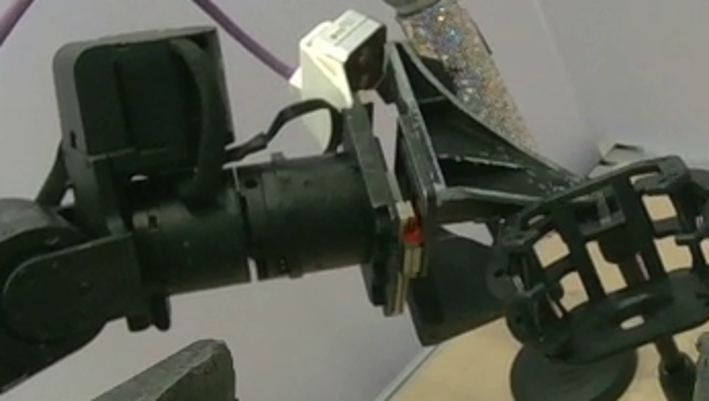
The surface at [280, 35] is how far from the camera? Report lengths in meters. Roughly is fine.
0.78
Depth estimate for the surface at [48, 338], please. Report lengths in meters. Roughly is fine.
0.37
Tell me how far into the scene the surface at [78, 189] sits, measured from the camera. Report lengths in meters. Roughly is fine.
0.41
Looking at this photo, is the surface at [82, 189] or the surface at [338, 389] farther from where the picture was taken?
surface at [338, 389]
